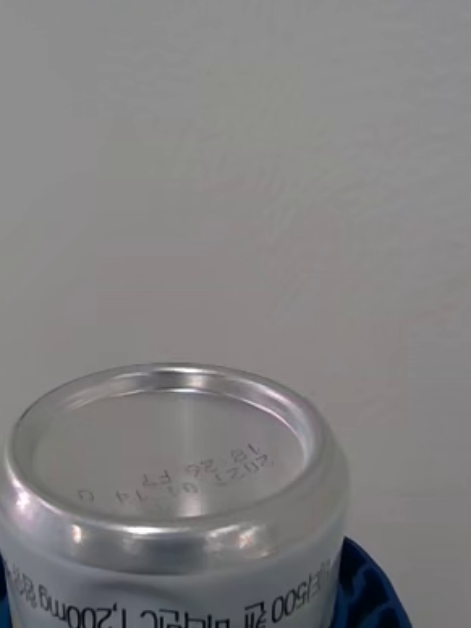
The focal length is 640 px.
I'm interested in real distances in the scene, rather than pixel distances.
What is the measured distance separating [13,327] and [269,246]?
0.415ft

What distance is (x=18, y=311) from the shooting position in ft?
0.915

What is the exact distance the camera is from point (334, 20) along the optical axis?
20.7 cm

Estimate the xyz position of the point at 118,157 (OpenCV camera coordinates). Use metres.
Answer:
(-0.045, -0.060, 0.244)

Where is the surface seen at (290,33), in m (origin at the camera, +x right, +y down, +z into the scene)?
(0.018, -0.092, 0.213)

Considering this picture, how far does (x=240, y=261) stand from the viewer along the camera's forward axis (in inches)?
9.42

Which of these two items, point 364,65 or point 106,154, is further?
point 106,154

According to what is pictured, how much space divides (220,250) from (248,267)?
0.49 inches

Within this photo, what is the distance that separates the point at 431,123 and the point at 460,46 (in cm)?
2.3

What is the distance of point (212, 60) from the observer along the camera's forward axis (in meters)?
0.223

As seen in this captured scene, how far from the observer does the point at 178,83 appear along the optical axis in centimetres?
22.8

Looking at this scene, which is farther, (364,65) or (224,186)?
(224,186)

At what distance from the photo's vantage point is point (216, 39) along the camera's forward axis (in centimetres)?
22.0

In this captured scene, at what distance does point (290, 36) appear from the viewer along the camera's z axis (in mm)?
213

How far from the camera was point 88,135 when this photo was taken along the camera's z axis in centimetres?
24.5

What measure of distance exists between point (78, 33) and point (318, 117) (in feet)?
0.317

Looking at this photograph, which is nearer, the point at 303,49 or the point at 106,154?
the point at 303,49

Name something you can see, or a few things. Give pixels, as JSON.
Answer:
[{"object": "can", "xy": [173, 536]}]
